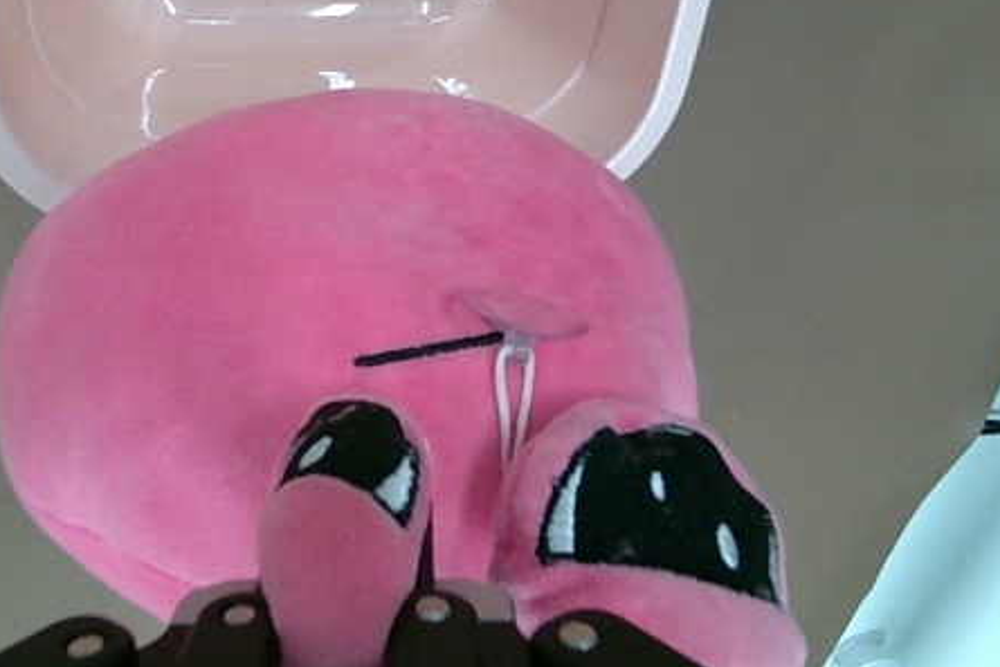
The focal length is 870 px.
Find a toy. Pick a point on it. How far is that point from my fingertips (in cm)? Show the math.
Where the fingertips would meet: pixel (356, 542), depth ≈ 16.4 cm
Toy: pixel (335, 317), depth ≈ 19.5 cm
Ahead = object depth − fingertip depth = 19.5 − 16.4 = 3.1 cm
Right of the fingertips ≈ -0.7 cm
Down from the fingertips ≈ -3.9 cm
Straight-line distance = √(ahead² + right² + down²) = √(3.1² + (-0.7)² + (-3.9)²) = 5.0 cm
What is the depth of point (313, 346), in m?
0.191
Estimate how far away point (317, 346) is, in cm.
19.1
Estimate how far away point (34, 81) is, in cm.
28.0
